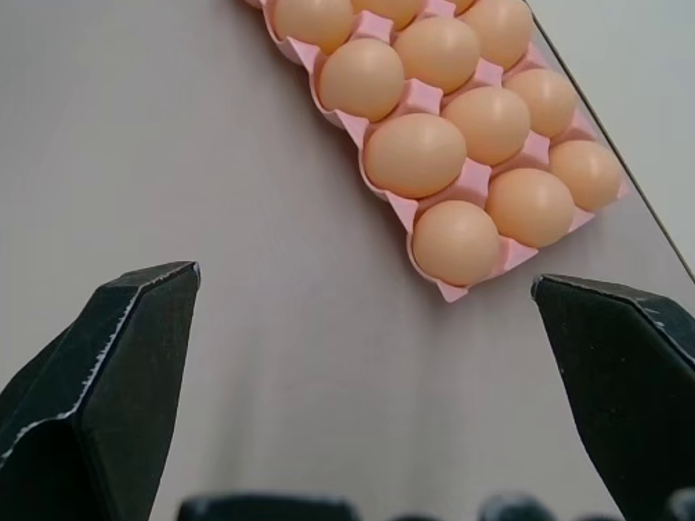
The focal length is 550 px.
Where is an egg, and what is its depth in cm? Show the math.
Pixel: (528, 206)
Opposite edges: (489, 193), (571, 220)
Size in pixels = √((571 − 489)² + (220 − 193)²) = 86 px
Actual size ≈ 4.0 cm
Depth = focal length × actual size / size in pixels = 550 × 4.0 / 86 = 25.6 cm
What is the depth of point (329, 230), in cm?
26.5
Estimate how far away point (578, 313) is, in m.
0.088
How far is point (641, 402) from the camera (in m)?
0.072
